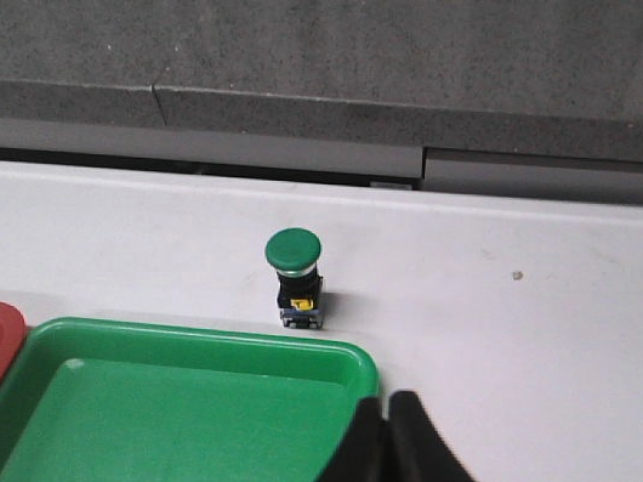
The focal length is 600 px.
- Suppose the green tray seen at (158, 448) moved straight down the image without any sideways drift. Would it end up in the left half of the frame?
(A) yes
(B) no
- A
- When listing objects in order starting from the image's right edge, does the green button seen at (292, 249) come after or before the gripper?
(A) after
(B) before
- A
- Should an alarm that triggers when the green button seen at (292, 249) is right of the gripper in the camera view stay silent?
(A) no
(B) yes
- B
